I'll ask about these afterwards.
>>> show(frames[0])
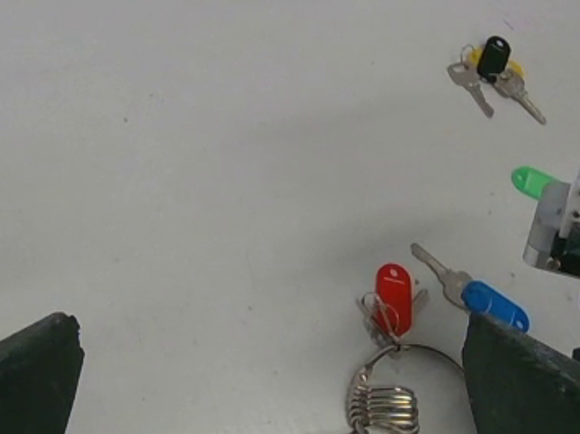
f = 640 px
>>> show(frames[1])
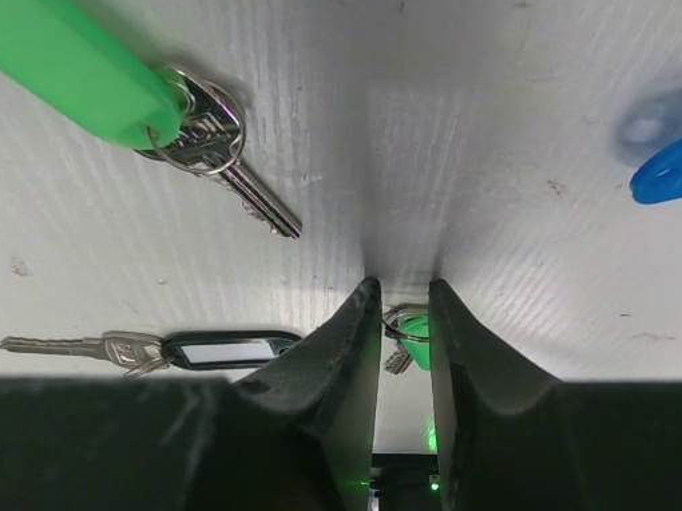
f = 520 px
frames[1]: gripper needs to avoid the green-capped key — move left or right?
right
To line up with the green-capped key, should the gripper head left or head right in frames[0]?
right
